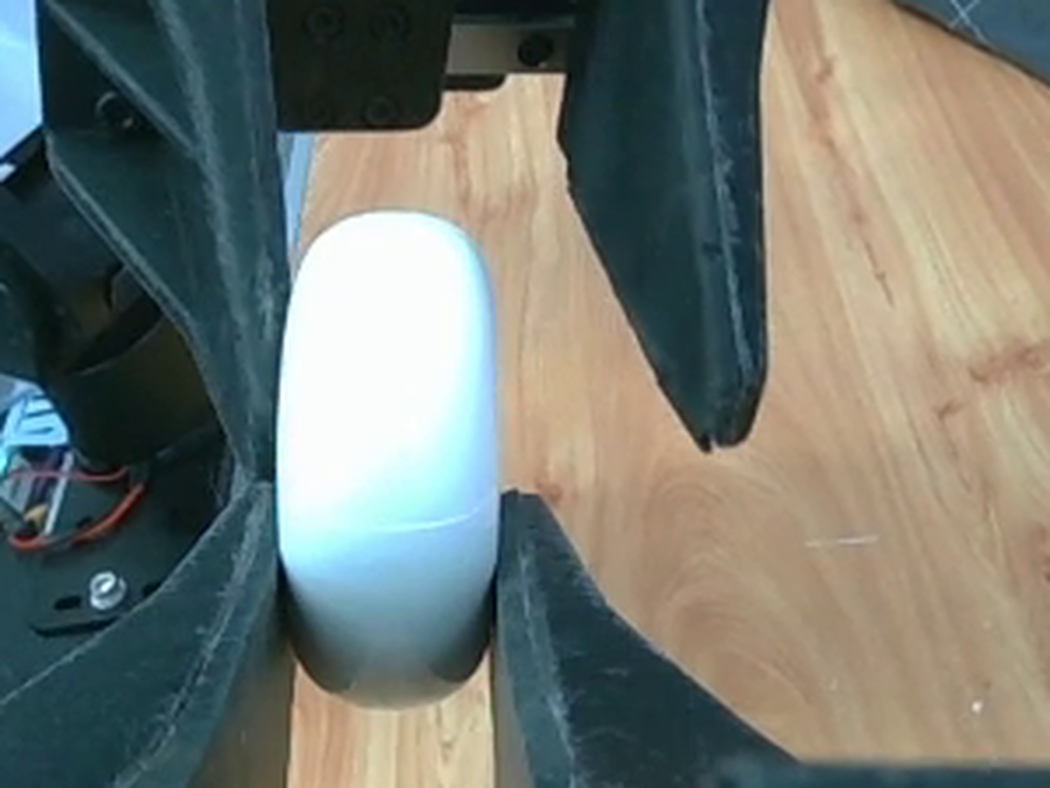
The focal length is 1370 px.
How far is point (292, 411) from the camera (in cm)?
12.0
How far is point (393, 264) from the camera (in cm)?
12.4
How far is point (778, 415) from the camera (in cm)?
48.5
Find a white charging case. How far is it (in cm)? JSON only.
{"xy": [390, 450], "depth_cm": 11.5}
